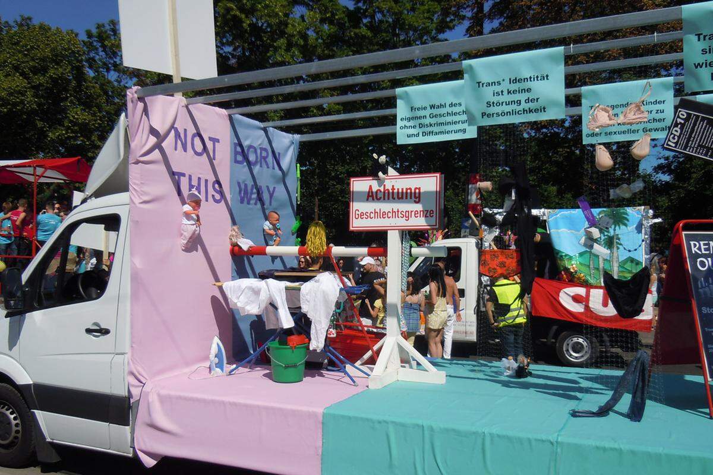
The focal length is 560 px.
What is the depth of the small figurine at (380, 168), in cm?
509.4
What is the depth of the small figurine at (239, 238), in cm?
558.2
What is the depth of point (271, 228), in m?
6.188
